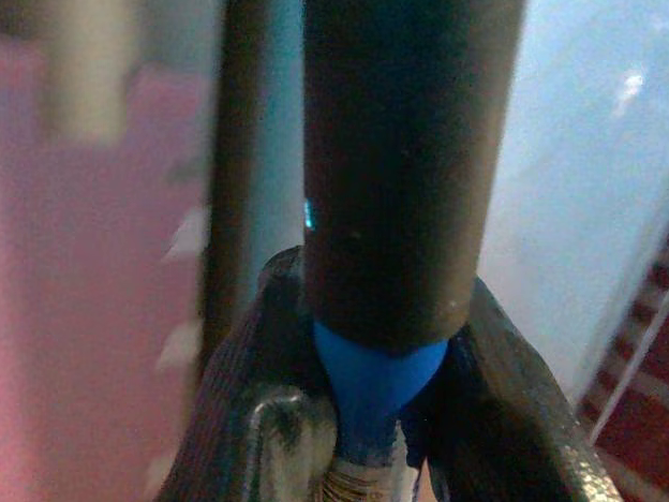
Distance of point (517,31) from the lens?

about 5.8 cm

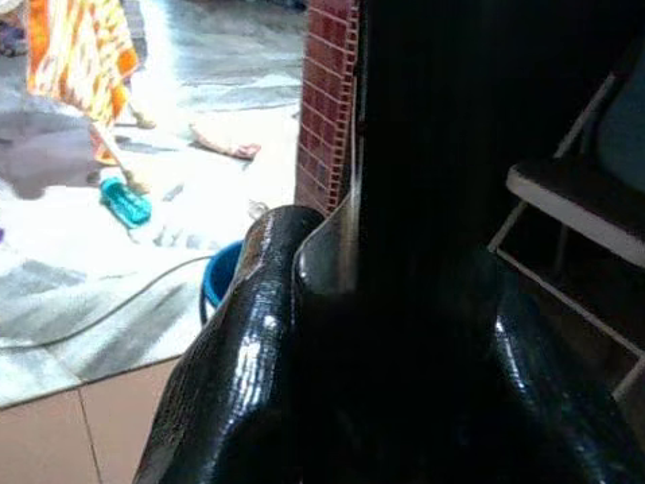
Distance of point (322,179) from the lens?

about 118.9 cm

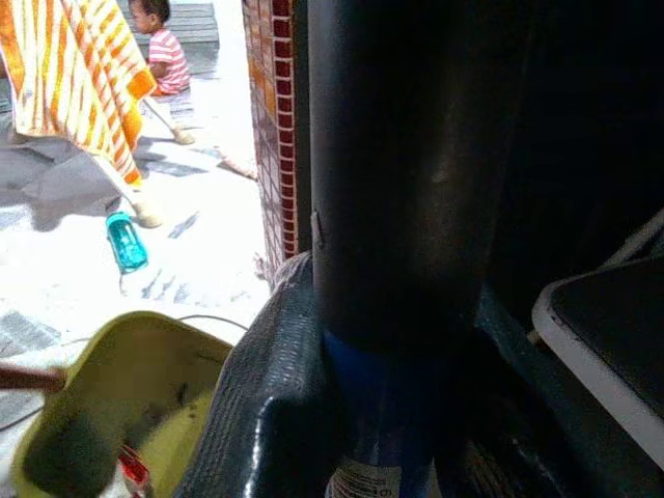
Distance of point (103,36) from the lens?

about 111.1 cm

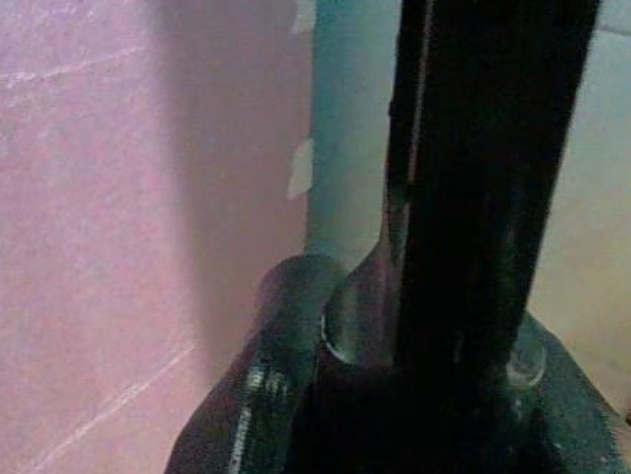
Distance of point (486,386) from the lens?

about 5.4 cm

